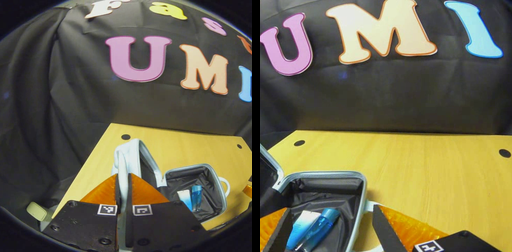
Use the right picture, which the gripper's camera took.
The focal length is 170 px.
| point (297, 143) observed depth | 67.1 centimetres. |
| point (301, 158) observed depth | 55.3 centimetres. |
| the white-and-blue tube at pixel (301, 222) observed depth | 26.5 centimetres. |
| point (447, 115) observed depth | 66.3 centimetres. |
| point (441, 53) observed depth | 56.6 centimetres. |
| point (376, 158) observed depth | 55.1 centimetres. |
